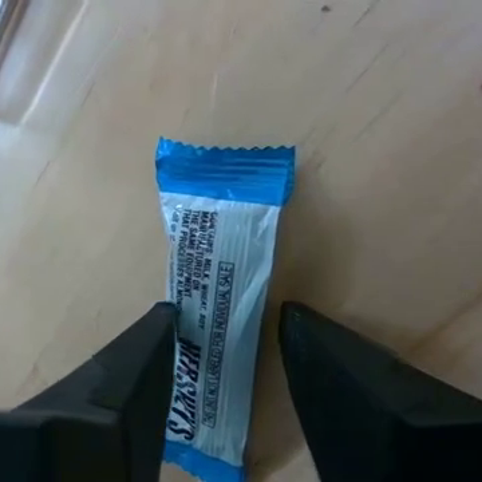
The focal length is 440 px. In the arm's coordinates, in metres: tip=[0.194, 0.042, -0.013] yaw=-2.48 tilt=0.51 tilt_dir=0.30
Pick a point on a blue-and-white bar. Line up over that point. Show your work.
Blue-and-white bar: pixel (218, 280)
Spot straight below the gripper: (231, 320)
Error right in the picture ≈ 0.003 m
Error up in the picture ≈ 0.013 m
Picture right, in the arm's axes = (cos(yaw), sin(yaw)) = (cos(-2.48), sin(-2.48)) = (-0.789, -0.614)
Picture up, in the arm's axes = (-sin(yaw), cos(yaw)) = (0.614, -0.789)
Move = error right × picture right + error up × picture up = 0.003 × (-0.789, -0.614) + 0.013 × (0.614, -0.789) = (0.006, -0.012) m
Target = tip + move = (0.194, 0.042) + (0.006, -0.012) = (0.200, 0.030) m
Distance to move = √(0.006² + (-0.012)²) = 0.013 m
Lined up already (within 0.02 m)? 0.013 < 0.02, so yes
